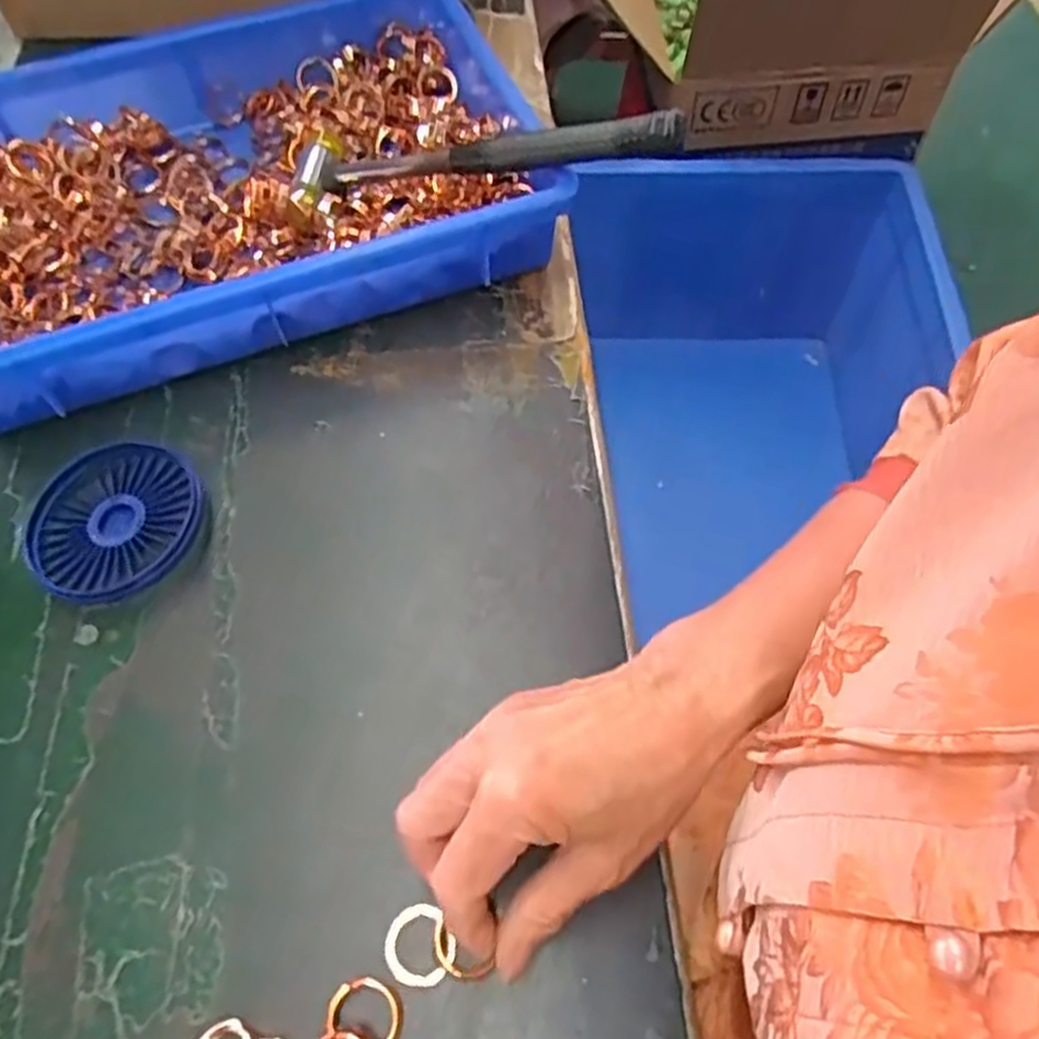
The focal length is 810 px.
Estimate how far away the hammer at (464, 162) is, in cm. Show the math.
Edges: (293, 177), (686, 120)
Real size across the line of sight ≈ 22.9 cm
Size in pixels = √((686 - 293)² + (177 - 120)²) = 397 px
Distance = focal length × real size / size in pixels = 810 × 22.9 / 397 = 46.7 cm
